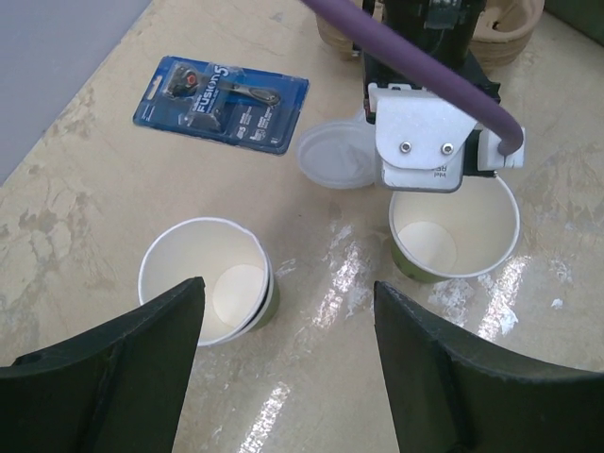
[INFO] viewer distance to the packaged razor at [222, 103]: 0.41 m
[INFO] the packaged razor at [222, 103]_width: 0.09 m
